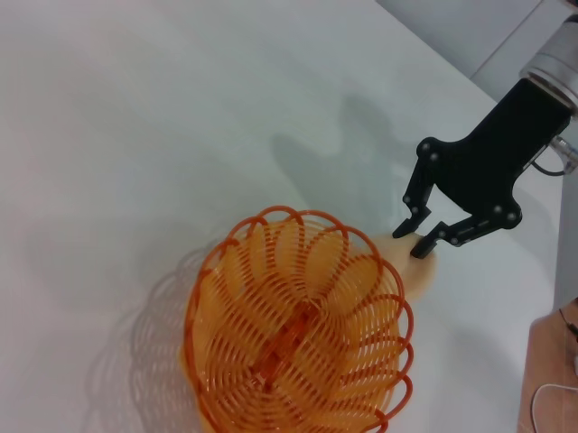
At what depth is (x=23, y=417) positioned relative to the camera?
265mm

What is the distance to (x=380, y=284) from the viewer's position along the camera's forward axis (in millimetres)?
376

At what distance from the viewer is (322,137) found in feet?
1.595

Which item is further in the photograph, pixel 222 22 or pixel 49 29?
pixel 222 22

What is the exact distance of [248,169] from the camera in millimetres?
424

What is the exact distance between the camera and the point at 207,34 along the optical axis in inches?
19.09

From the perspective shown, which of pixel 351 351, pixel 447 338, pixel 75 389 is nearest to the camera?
pixel 75 389

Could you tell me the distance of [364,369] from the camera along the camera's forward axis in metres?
0.334

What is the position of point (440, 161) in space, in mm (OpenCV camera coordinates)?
(95, -35, 334)

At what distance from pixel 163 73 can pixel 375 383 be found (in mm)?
281

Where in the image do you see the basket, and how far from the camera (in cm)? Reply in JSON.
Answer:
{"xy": [298, 335], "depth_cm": 34.5}

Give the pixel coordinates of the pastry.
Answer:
[417, 271]

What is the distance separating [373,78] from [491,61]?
0.720 feet

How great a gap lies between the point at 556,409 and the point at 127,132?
167.9 cm

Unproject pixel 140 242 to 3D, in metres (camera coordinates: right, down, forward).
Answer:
(-0.090, 0.015, 0.347)

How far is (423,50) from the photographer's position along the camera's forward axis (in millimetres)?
689

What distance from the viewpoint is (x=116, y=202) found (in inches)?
13.94

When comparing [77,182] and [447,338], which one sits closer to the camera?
[77,182]

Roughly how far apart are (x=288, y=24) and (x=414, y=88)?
16.0 cm
